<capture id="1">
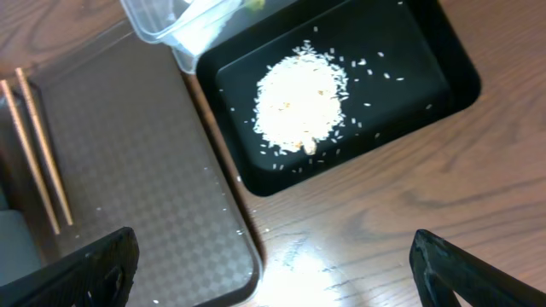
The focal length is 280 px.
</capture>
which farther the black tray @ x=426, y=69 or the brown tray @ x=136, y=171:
the brown tray
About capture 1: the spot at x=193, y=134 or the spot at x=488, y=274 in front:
the spot at x=488, y=274
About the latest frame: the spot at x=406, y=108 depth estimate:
321 mm
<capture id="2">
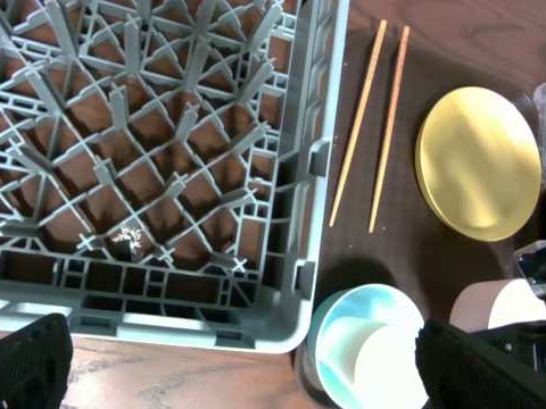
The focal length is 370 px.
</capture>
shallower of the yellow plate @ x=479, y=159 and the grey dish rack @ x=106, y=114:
the grey dish rack
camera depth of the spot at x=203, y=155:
352 mm
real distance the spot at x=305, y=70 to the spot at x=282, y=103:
42 mm
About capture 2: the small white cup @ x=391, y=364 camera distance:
303 mm
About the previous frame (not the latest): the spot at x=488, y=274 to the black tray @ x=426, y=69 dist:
309 mm
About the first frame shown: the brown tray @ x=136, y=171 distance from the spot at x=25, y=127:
201 mm
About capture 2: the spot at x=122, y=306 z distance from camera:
298 mm
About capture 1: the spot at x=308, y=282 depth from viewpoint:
343 mm
